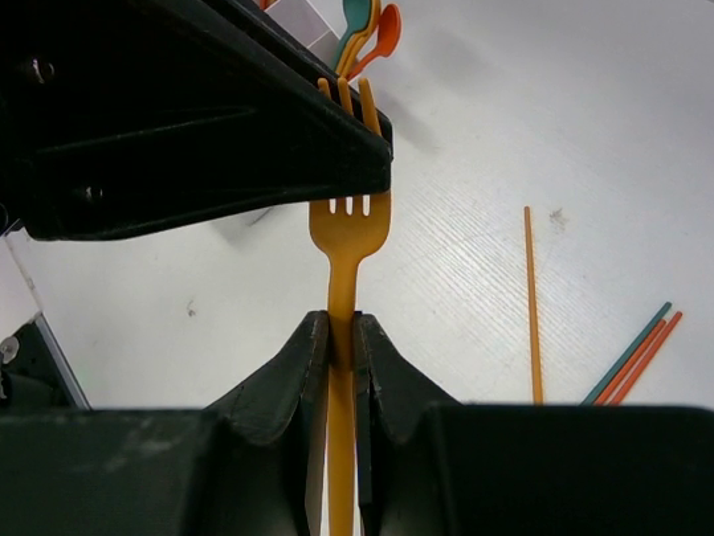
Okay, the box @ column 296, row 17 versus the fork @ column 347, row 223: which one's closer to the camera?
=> fork
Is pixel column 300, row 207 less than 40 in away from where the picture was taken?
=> Yes
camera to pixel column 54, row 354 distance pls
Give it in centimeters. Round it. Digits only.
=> 55
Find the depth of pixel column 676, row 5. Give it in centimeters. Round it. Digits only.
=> 49
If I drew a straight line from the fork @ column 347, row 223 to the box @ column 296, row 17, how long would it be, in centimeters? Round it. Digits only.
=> 43
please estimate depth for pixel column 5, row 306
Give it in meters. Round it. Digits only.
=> 0.59
